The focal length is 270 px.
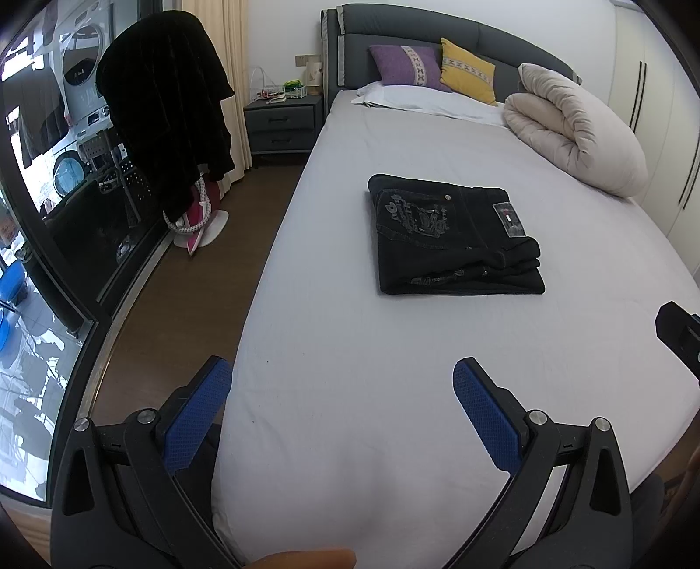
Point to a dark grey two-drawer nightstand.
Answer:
(282, 123)

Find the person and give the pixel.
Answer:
(306,558)

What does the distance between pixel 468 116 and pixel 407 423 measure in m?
1.550

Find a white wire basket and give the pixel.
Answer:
[293,91]

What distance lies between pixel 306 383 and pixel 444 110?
1.518m

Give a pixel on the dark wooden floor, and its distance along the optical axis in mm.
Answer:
(175, 315), 1037 mm

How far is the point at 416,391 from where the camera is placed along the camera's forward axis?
23.7 cm

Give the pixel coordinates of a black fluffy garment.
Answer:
[171, 110]

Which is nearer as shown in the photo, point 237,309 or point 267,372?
point 267,372

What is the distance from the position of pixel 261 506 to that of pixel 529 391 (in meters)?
0.286

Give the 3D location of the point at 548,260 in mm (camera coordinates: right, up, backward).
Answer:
(379, 55, -390)

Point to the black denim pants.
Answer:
[455, 237]

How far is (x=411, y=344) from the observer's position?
27.3 centimetres

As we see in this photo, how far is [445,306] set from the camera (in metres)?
0.306

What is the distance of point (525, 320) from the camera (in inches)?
11.58

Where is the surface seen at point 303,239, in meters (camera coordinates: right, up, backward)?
(-0.061, 0.076, -0.391)

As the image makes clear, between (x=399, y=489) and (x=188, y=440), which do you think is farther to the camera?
(x=399, y=489)

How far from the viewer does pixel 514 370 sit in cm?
24.6

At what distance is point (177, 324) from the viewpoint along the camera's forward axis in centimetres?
101.1

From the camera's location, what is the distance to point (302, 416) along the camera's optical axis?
8.72 inches

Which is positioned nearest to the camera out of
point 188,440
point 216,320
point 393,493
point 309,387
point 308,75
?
point 188,440

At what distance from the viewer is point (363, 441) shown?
205 millimetres

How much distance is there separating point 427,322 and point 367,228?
0.189 m
